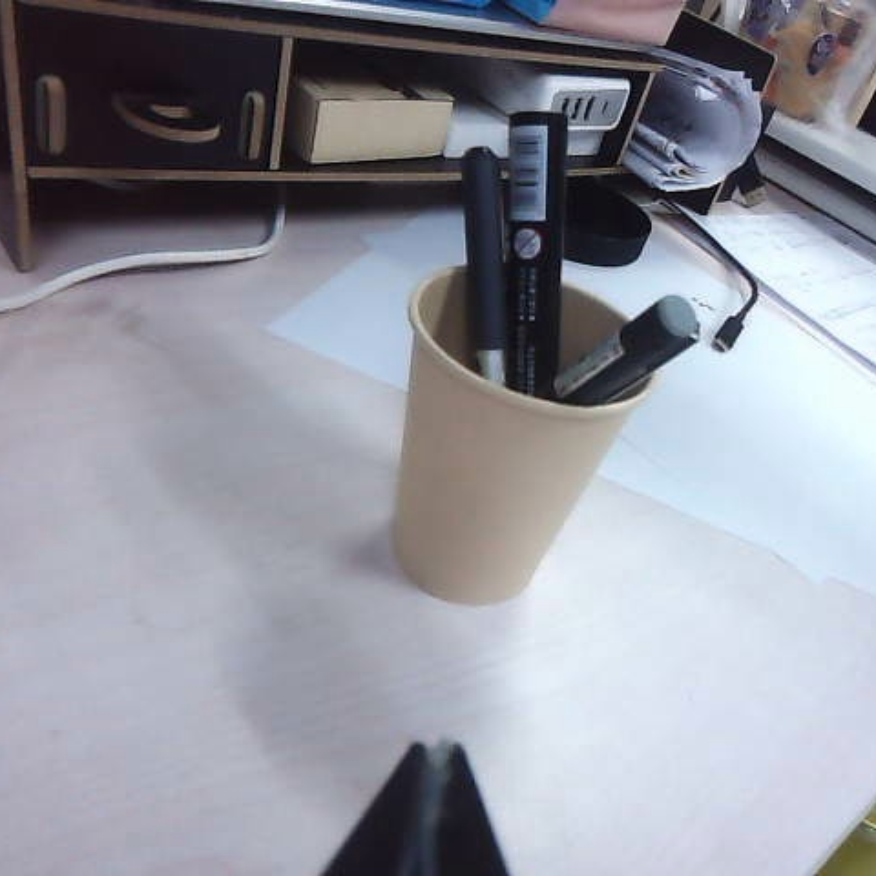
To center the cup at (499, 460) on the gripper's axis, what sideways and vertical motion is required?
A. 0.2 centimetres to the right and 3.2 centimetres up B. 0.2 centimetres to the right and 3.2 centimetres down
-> B. 0.2 centimetres to the right and 3.2 centimetres down
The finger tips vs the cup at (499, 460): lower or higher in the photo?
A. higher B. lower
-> B. lower
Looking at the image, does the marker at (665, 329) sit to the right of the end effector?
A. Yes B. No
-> A. Yes
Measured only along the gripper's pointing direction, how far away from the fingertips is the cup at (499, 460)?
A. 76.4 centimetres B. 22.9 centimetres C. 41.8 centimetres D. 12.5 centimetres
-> D. 12.5 centimetres
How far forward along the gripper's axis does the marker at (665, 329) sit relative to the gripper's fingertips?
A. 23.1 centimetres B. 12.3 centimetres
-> B. 12.3 centimetres
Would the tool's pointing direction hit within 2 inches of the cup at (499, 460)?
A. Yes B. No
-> A. Yes
